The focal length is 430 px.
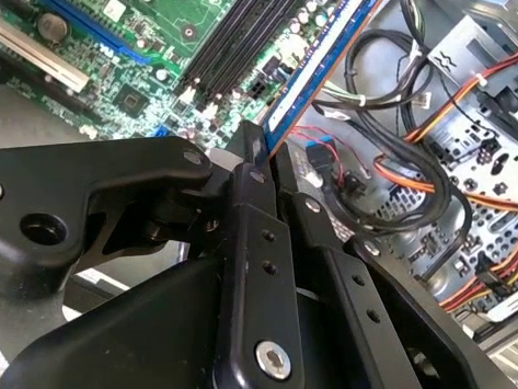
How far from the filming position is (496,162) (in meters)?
0.328

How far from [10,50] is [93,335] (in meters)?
0.321

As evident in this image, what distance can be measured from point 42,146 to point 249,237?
45mm

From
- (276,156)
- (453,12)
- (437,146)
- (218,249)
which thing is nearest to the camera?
(218,249)

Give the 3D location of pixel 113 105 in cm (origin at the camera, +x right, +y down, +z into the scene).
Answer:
(-11.6, -7.1, 33.6)

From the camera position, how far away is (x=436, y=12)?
0.320m

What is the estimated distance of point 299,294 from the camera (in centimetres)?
9.3

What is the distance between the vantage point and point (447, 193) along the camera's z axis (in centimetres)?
28.6

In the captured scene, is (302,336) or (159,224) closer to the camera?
(302,336)

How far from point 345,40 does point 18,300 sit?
11.4cm

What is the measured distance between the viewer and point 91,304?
9.19 inches

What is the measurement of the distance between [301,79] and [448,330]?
0.294 ft

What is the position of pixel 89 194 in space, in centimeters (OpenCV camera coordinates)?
(-3.2, 0.0, 8.0)

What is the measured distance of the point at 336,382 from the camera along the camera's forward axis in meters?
0.076

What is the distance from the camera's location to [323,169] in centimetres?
32.5

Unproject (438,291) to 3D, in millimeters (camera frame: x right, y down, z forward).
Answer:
(124, 67, 308)

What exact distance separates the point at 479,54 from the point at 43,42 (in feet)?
1.010

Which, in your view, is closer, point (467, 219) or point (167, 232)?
point (167, 232)

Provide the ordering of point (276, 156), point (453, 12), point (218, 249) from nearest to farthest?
1. point (218, 249)
2. point (276, 156)
3. point (453, 12)

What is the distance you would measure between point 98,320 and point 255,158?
8.2 centimetres

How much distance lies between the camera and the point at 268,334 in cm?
6.9

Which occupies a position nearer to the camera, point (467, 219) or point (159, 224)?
point (159, 224)

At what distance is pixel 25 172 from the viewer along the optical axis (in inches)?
2.98
